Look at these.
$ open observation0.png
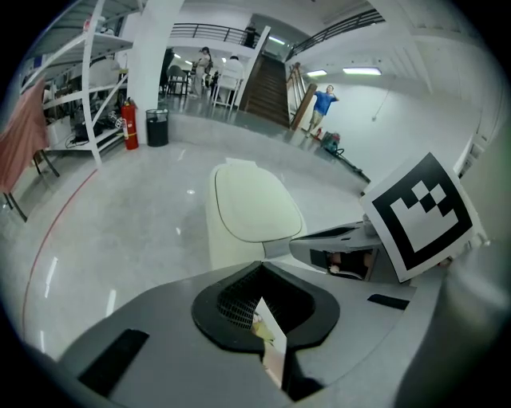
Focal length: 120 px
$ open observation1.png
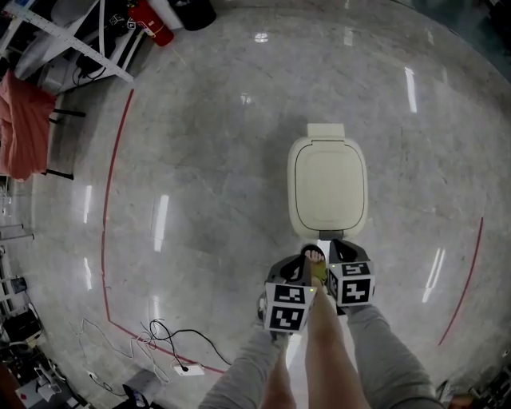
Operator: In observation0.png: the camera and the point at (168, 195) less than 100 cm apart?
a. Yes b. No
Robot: a
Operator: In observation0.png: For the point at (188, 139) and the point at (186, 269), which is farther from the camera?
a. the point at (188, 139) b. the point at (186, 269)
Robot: a
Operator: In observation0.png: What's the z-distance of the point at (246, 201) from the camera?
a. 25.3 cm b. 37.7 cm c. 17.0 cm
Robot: a
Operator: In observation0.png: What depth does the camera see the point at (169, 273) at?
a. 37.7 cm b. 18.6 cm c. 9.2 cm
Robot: a
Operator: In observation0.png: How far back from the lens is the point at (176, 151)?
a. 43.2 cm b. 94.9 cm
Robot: b
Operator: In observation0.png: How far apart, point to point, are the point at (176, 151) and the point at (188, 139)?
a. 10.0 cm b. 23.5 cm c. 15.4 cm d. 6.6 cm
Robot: b
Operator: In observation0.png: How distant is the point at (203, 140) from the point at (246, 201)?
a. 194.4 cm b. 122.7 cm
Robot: b
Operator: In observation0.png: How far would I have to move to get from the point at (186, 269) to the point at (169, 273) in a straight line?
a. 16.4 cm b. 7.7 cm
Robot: b
